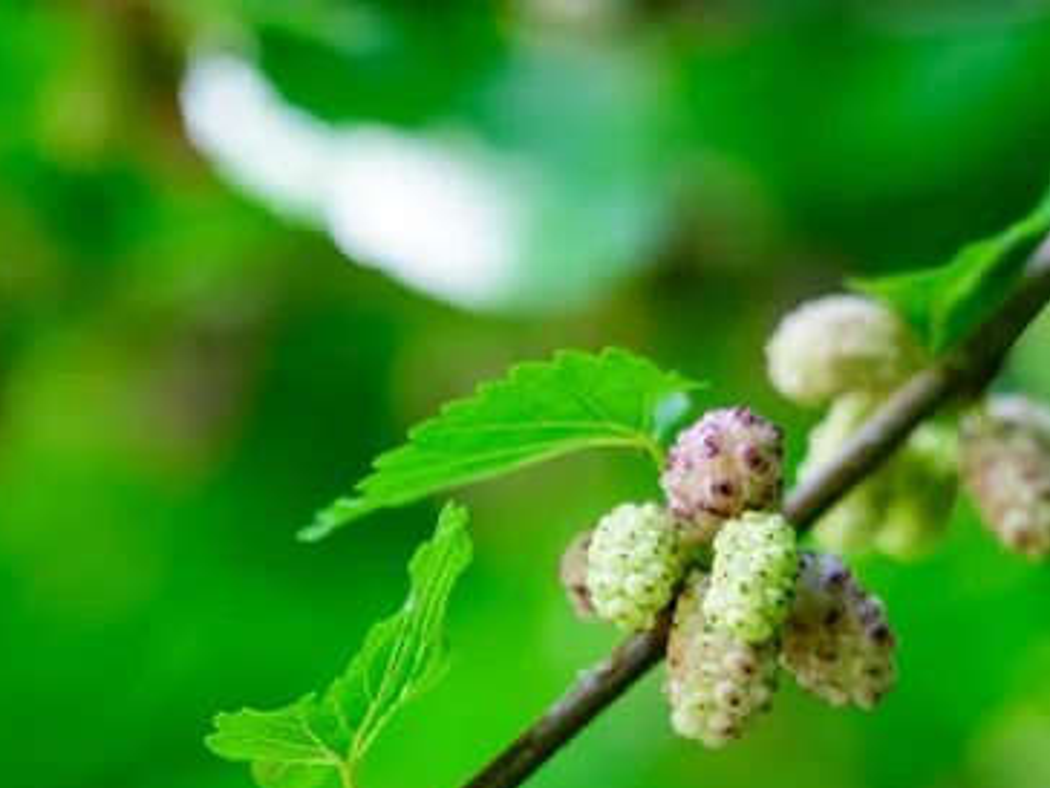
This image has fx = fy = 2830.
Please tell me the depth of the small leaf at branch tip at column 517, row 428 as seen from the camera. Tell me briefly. I'd say 31.2 cm.
